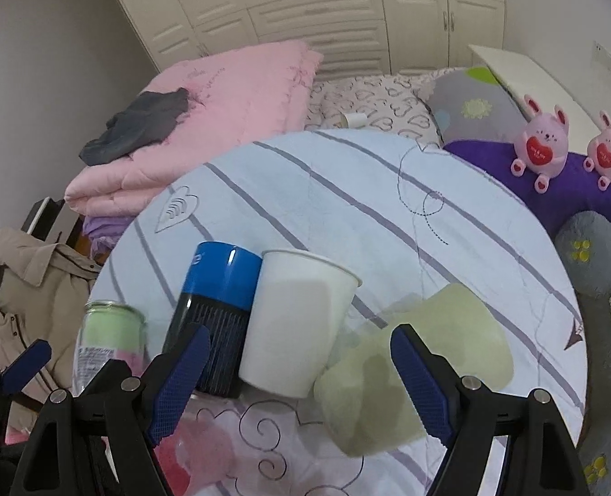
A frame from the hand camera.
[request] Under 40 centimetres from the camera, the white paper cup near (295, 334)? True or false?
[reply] True
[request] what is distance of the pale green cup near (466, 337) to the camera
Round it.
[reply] Around 12 centimetres
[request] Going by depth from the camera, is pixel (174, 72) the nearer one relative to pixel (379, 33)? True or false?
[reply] True
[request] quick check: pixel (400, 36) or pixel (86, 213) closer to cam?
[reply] Pixel (86, 213)
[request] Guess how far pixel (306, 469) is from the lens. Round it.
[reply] Around 15 centimetres
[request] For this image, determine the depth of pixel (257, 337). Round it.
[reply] Around 16 centimetres
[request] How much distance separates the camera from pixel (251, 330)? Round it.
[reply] Around 17 centimetres
